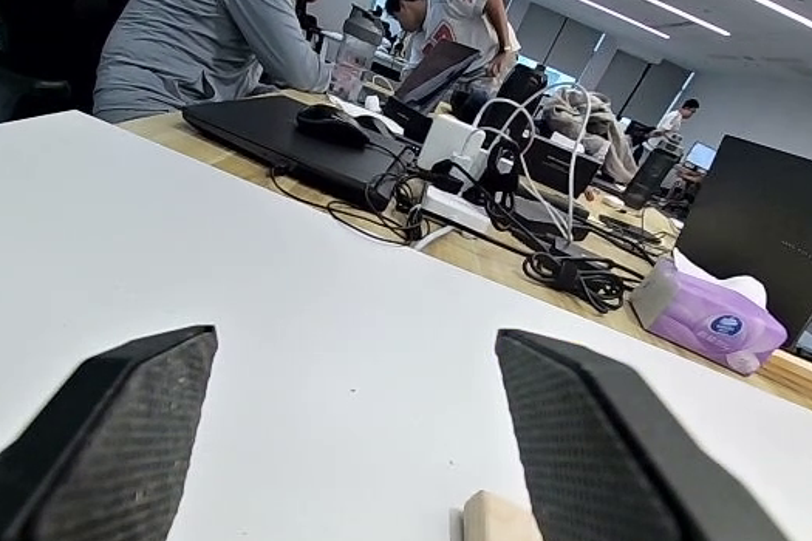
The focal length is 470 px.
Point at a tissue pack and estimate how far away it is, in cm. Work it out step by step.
Pixel: (689, 311)
Edge pixels: (692, 349), (724, 287)
Size in the image = √((724 − 692)² + (349 − 287)²) = 70 px
True size ≈ 8.2 cm
Depth = focal length × true size ÷ size in the image = 470 × 8.2 ÷ 70 = 55.1 cm
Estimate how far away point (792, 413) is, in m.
0.462
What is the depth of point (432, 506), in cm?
21.3
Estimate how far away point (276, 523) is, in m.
0.179
